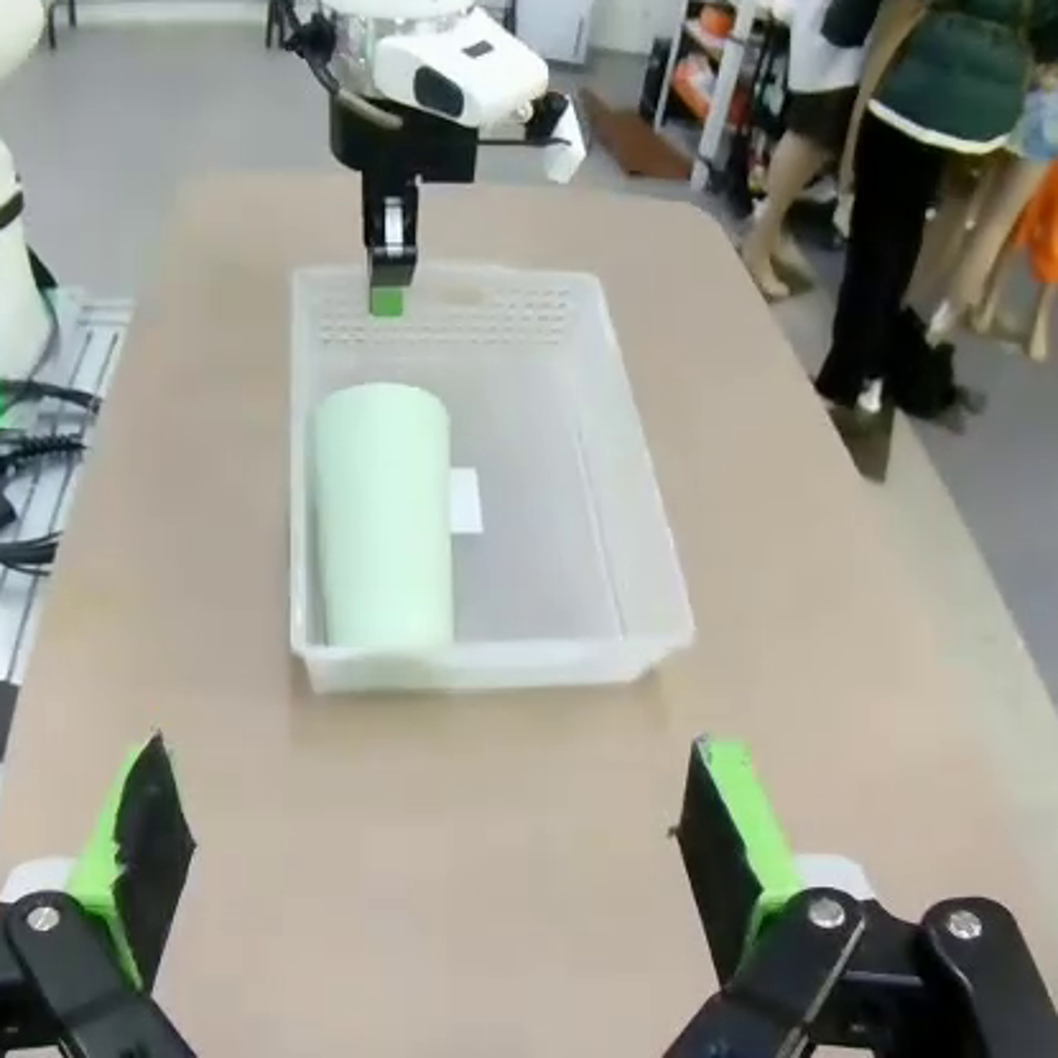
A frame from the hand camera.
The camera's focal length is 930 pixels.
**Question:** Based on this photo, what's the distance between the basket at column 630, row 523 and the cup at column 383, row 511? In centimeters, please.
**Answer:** about 16.2 centimeters

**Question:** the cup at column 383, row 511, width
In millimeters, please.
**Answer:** about 72 millimeters

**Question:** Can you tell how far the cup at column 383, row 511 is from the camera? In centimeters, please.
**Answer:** about 48.9 centimeters

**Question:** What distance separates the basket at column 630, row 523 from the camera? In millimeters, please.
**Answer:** about 559 millimeters

